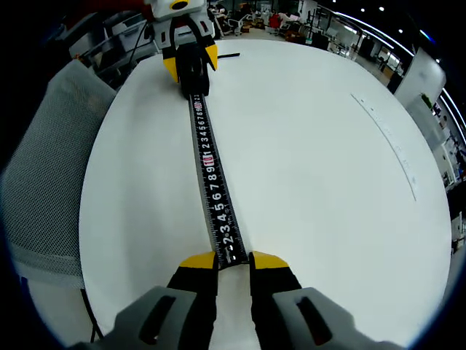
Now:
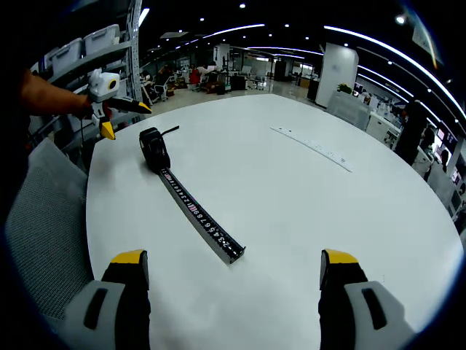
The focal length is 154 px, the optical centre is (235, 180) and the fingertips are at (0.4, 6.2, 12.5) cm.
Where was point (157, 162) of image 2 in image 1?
[191, 86]
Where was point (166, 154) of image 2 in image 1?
[205, 77]
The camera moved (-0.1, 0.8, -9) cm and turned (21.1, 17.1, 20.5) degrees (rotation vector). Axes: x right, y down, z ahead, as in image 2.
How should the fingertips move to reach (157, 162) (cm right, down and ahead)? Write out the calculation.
Match in image 1: (191, 86)
Lens distortion: significant, but it mostly cancels in the depth
Corrected for the turn = (191, 86) rotated by (-21.1, -17.1, -20.5) degrees = (122, 172)
Shift in x = 122 - 157 = -35 px
Pixels from centre = 122 - 235 = -113 px
Depth = (focal length * move right - pixels from centre * move ahead) / shift = (154 * (-0.1) - (-113) * (-9)) / (-35) = (-15.4 - 1017) / (-35) = -1032.4 / (-35) = 29.5 cm
Right of the camera ≈ -16.4 cm
Down from the camera ≈ -3.8 cm
From the fingertips = (right, down, depth) - fingertips = (-16.4, -3.8, 29.5) - (0.4, 6.2, 12.5) = (-16.8, -10.0, 17.0) cm
Would the fingertips close on that exact spot? no
